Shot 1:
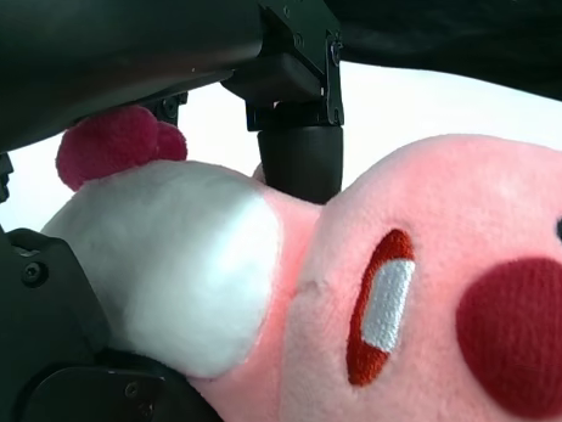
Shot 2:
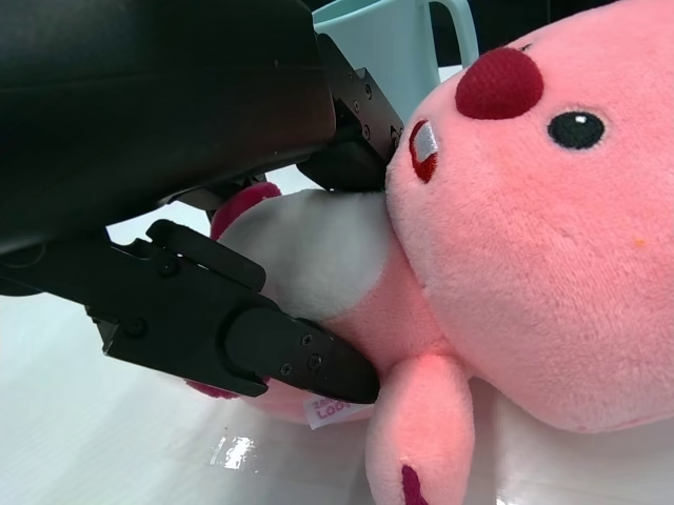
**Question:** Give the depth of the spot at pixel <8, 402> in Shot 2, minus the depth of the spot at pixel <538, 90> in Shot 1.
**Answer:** -46.0 cm

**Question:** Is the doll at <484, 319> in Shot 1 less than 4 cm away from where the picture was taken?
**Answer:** No

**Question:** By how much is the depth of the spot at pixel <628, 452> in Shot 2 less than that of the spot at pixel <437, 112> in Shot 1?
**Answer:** 27.3 cm

